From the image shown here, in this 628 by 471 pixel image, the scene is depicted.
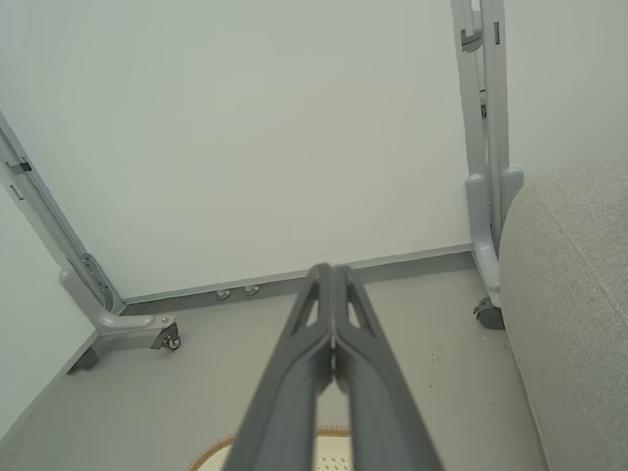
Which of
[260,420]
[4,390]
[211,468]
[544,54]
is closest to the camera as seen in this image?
[260,420]

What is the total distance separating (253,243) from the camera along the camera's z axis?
936 millimetres

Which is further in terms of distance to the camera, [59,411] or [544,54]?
[59,411]

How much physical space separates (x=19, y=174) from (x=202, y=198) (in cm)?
42.2

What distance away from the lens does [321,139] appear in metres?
0.791

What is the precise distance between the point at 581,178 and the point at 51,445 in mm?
1045

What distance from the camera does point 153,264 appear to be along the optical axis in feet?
3.316

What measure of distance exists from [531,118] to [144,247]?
0.898 m

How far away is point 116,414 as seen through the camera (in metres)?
0.821

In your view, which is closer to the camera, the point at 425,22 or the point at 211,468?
the point at 211,468

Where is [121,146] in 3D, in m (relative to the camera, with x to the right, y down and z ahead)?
(-0.417, -0.193, 0.859)

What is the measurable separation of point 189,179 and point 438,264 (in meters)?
0.604

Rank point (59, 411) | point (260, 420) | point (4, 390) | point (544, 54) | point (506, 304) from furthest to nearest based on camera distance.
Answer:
point (59, 411), point (4, 390), point (544, 54), point (506, 304), point (260, 420)

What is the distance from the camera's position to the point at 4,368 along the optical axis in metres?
0.749

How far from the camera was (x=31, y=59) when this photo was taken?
2.593 ft

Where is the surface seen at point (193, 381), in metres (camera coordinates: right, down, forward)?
(-0.258, 0.313, 0.839)

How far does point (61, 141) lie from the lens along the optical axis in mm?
875

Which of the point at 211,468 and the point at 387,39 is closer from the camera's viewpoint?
the point at 211,468

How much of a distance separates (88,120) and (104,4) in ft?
0.782

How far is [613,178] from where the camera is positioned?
409 mm

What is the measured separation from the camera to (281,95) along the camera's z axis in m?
0.761

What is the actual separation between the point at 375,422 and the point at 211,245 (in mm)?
930

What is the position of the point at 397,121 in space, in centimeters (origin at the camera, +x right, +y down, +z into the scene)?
(15.9, -21.6, 75.4)
